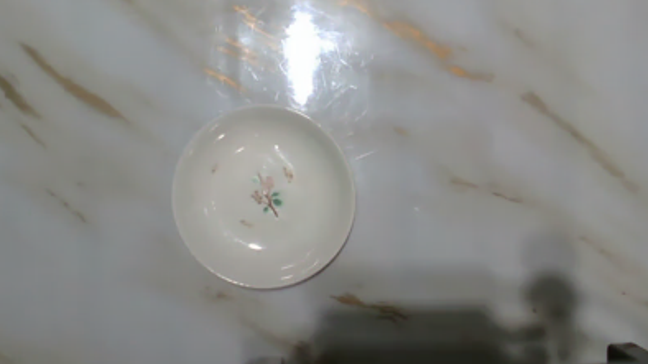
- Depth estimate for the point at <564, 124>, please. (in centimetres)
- Estimated at 42.9 centimetres.
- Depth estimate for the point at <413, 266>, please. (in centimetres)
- Estimated at 42.9 centimetres.
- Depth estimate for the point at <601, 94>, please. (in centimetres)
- Estimated at 42.9 centimetres.
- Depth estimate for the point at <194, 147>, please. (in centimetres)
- Estimated at 42.5 centimetres.
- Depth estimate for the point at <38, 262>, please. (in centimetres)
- Estimated at 42.7 centimetres.
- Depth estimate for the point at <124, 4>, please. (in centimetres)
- Estimated at 42.5 centimetres.
